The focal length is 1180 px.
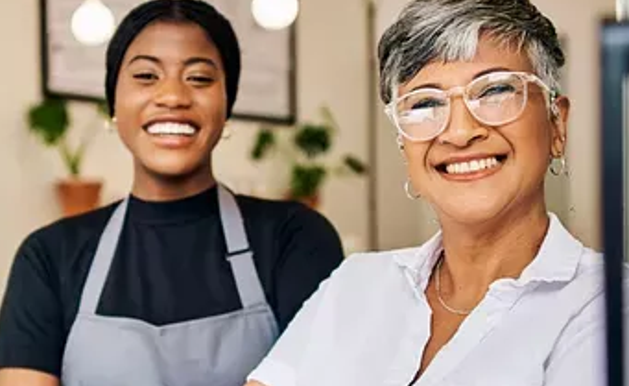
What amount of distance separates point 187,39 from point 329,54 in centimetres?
28

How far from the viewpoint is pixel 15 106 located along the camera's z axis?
3.42 m

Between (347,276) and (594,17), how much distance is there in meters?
0.45

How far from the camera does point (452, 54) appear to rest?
1385mm

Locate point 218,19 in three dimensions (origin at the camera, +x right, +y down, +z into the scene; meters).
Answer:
(-0.16, -0.28, 1.94)

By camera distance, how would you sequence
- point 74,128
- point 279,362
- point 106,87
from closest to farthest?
point 279,362
point 106,87
point 74,128

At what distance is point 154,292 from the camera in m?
1.83

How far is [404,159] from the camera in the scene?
4.82 feet

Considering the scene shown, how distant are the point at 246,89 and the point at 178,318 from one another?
0.42 meters

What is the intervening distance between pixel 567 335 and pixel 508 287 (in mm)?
100

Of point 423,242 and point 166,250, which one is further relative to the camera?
point 166,250

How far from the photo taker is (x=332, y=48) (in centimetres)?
200

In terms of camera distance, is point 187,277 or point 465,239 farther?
point 187,277

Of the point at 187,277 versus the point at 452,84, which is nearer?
the point at 452,84

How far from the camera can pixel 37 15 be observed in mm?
3401

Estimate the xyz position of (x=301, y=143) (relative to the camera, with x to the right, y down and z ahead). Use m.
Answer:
(-0.02, -0.09, 2.13)

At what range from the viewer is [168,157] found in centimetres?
184

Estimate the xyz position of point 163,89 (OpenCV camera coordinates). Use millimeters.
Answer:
(-235, -161, 1830)

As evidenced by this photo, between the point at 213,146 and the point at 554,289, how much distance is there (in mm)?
712

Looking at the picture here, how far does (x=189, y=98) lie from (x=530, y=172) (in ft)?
2.11

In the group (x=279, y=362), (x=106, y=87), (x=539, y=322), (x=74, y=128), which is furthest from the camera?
(x=74, y=128)

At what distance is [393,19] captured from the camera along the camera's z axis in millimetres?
1544

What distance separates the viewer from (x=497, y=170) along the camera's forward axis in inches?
54.2
